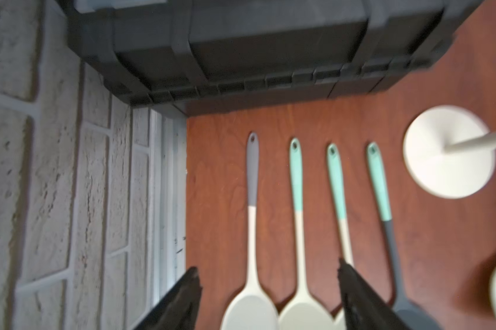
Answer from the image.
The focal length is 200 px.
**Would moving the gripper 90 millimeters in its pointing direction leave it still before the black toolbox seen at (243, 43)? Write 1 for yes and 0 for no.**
1

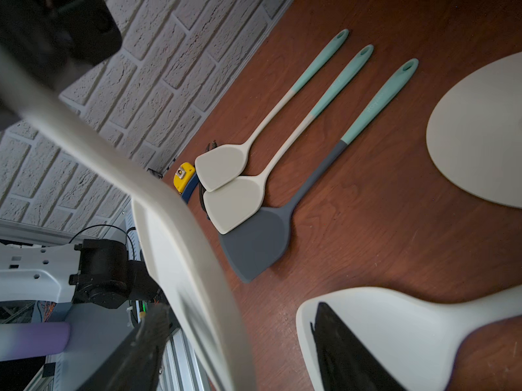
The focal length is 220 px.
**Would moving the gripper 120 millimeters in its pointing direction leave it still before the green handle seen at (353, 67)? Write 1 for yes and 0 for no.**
1

